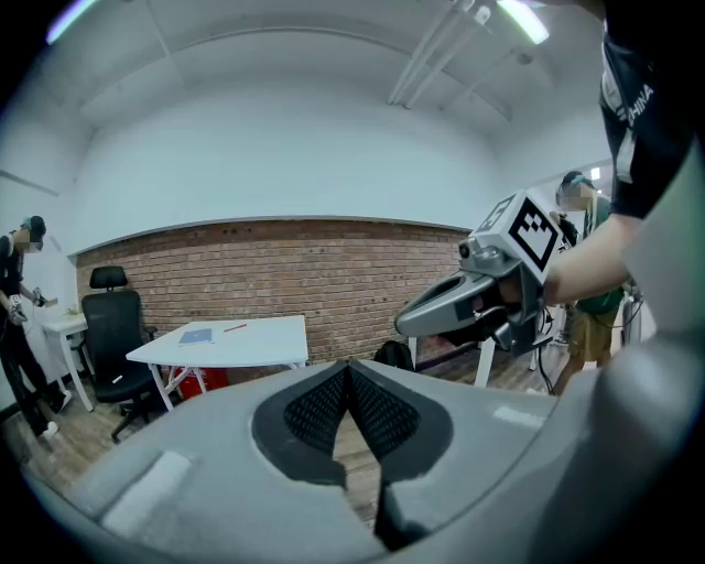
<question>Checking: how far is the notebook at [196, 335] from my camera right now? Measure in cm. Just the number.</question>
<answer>63.9</answer>
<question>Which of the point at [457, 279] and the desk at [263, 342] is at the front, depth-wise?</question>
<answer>point at [457, 279]</answer>
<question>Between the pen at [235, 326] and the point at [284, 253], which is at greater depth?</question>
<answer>point at [284, 253]</answer>
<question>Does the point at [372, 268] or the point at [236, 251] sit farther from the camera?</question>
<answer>point at [372, 268]</answer>
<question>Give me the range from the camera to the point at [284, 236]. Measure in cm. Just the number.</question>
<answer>117.5</answer>
